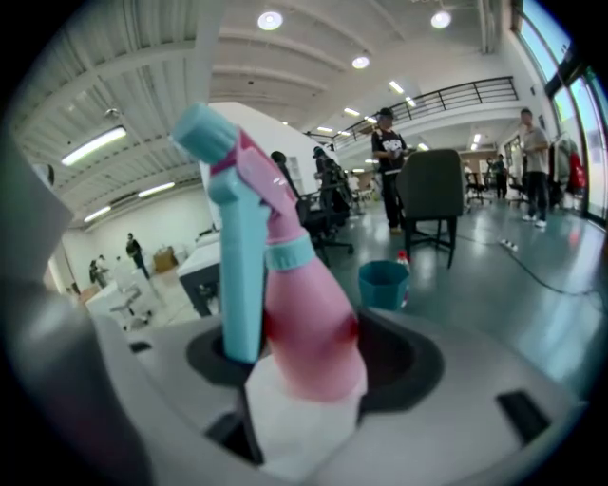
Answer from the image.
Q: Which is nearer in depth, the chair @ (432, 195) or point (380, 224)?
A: the chair @ (432, 195)
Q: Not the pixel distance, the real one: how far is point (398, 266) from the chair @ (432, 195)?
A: 0.48m
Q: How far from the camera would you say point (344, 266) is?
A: 1.29m
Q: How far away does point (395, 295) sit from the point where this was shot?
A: 0.48m
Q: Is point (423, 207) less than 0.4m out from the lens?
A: no
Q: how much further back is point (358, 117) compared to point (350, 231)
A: 2.43m
